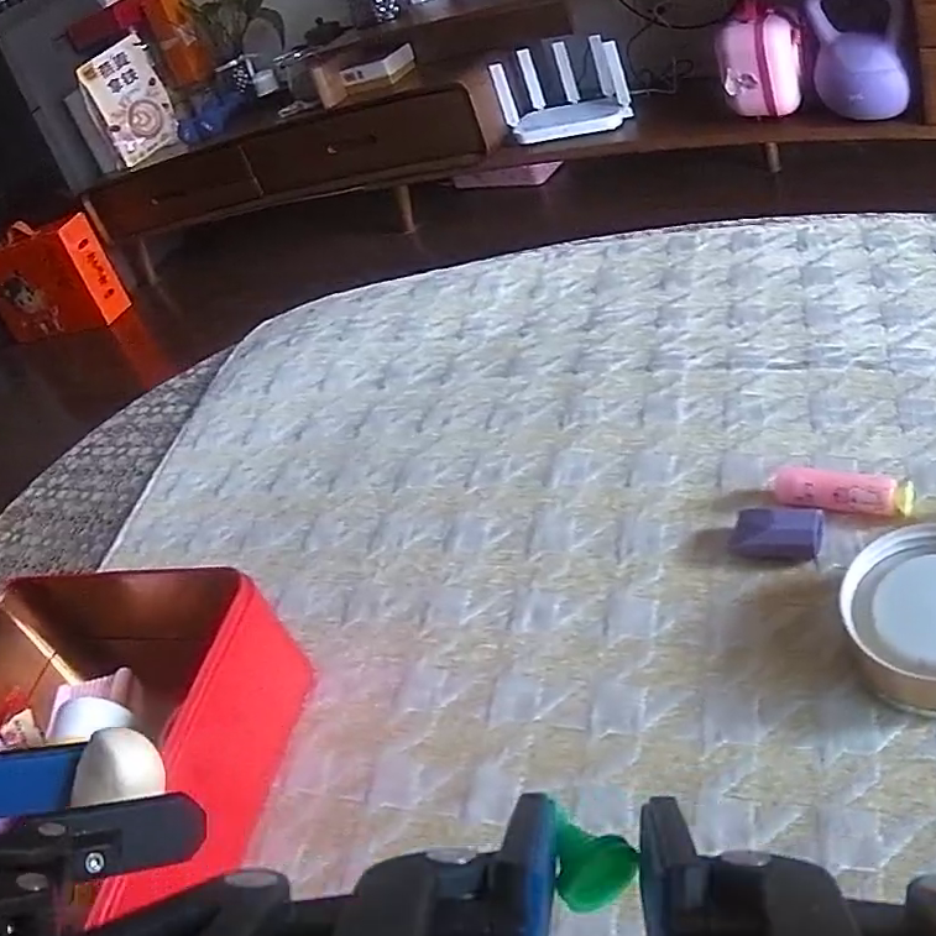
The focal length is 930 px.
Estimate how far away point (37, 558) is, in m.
0.542
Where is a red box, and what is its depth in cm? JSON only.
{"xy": [224, 681], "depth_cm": 33.8}
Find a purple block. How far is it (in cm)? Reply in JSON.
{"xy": [767, 531], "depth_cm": 37.2}
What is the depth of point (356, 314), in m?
0.591
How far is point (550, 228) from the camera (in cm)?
172.0
